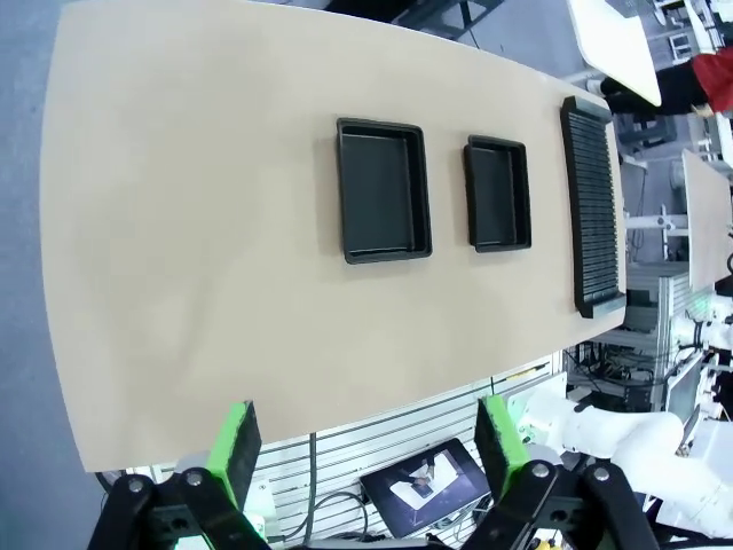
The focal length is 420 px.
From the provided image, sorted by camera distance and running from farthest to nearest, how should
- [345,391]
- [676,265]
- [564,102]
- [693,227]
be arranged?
[676,265] > [693,227] > [564,102] > [345,391]

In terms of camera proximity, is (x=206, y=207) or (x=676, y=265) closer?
(x=206, y=207)

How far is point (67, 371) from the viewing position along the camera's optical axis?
38.3 centimetres

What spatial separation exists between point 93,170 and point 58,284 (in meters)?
0.136

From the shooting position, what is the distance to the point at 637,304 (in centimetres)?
189.2

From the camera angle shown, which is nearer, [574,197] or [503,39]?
[574,197]

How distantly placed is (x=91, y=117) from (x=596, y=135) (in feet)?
3.214

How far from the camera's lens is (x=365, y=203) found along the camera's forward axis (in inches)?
22.20

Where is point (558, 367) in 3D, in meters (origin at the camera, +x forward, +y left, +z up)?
(1.028, -0.522, -0.236)

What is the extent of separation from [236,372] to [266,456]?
0.801ft

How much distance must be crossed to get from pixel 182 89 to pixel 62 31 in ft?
0.640

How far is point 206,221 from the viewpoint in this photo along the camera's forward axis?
461 millimetres

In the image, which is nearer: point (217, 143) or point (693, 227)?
point (217, 143)

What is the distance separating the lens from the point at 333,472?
719mm

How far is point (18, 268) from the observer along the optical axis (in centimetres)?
95.9

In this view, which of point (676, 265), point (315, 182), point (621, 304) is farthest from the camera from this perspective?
point (676, 265)

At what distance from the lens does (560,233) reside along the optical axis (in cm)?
79.0

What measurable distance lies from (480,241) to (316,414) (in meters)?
0.382

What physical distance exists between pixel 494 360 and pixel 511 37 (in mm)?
2085

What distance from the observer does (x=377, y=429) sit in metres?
0.756

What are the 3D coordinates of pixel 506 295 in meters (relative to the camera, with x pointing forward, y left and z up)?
(0.713, -0.251, -0.026)

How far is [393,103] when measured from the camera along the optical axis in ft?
1.891

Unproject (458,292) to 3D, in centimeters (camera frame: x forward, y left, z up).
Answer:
(65.4, -14.8, -1.9)
